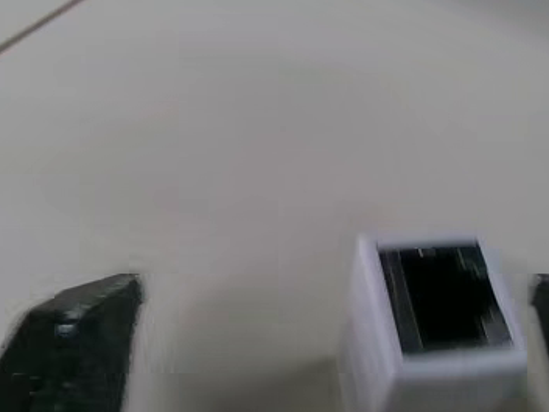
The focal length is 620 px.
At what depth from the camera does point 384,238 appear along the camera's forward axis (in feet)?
0.297

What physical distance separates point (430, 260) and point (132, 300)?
4.3cm

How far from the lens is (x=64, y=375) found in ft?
0.220

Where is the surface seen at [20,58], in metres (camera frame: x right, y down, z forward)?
(-0.065, -0.038, 0.161)

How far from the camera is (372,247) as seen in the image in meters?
0.089

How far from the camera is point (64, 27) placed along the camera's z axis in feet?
0.557

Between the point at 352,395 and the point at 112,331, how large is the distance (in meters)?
0.037

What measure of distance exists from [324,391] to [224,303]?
24 millimetres

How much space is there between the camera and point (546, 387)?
0.315 ft

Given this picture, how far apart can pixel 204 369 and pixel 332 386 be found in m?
0.022

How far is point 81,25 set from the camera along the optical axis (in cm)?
17.0

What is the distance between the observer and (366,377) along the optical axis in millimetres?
86

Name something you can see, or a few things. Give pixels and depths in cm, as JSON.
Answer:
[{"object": "white coupler", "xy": [433, 344], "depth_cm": 8.0}]

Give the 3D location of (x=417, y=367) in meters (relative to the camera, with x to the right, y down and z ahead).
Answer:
(0.018, 0.021, 0.078)

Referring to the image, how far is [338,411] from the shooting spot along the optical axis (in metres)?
0.098
